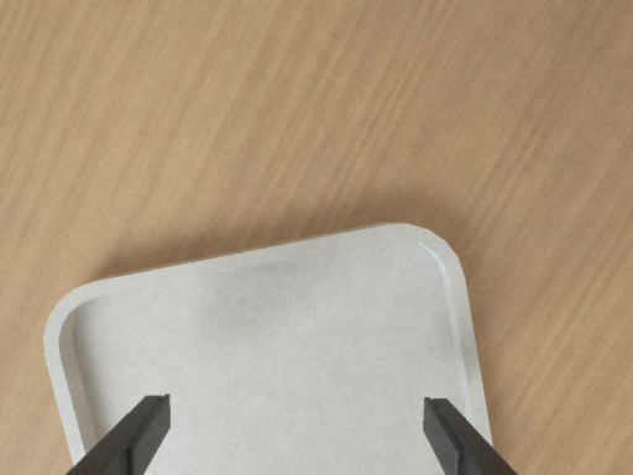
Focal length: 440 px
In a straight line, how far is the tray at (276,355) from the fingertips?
0.025 m

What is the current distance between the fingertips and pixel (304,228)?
0.060 m

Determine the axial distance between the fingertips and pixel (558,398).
0.021 m

